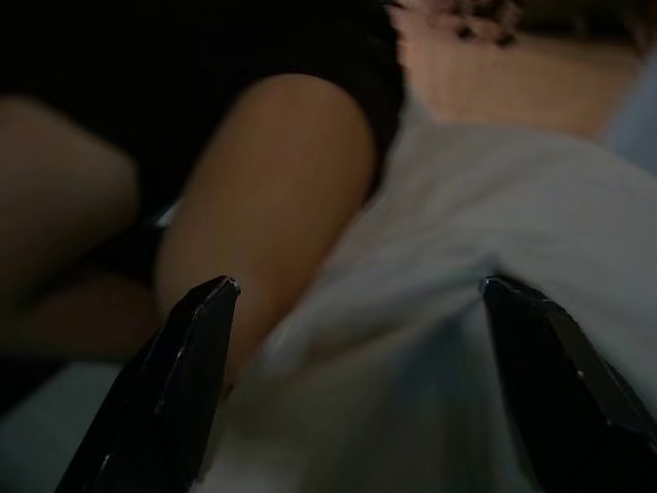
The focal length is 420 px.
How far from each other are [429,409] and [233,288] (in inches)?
2.31

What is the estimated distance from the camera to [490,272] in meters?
0.118

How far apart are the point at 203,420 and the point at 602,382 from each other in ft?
0.247

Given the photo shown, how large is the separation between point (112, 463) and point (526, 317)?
8.1 cm

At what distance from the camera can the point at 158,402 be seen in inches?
2.66

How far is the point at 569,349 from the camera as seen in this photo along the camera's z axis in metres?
0.075

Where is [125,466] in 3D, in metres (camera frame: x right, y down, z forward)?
(-0.032, 0.035, 0.064)

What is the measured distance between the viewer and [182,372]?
76 mm

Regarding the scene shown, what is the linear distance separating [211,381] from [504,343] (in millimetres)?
67

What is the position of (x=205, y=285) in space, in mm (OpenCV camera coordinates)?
(-31, 10, 102)

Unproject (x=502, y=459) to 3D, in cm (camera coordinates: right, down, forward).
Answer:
(4.0, 5.1, 9.8)

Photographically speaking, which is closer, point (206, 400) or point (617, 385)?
point (617, 385)

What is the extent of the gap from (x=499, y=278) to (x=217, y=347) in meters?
0.071

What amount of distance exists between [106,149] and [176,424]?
0.295 meters

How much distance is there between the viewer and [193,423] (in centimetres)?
8.1

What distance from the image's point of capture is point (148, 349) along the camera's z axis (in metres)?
0.078

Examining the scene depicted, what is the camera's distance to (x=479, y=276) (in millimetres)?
117

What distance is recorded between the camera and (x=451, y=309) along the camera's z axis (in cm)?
11.2

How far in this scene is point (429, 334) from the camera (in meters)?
0.111
